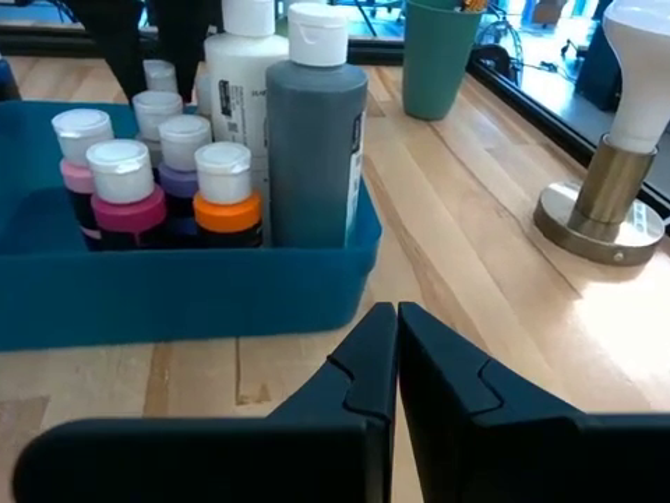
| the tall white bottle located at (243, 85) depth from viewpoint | 0.244 meters. |
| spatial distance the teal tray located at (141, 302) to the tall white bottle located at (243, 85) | 0.124 meters. |
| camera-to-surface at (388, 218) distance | 0.370 meters. |
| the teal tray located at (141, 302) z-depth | 0.232 meters. |
